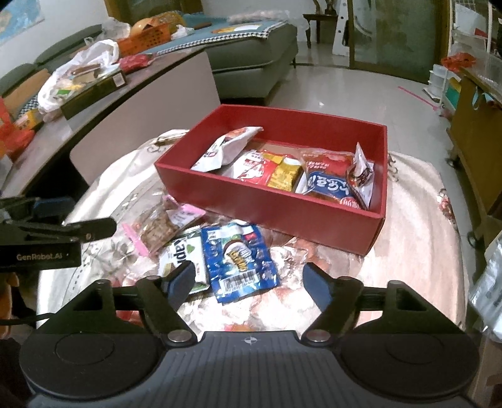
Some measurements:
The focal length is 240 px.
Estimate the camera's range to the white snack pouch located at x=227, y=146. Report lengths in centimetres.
About 34.1 cm.

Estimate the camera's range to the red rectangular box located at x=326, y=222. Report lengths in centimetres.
About 22.7 cm.

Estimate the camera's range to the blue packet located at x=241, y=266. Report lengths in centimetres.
About 24.2 cm.

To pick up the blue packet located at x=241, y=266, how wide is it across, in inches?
About 2.7 in.

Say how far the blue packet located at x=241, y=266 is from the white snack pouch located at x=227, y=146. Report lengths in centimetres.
About 18.6 cm.

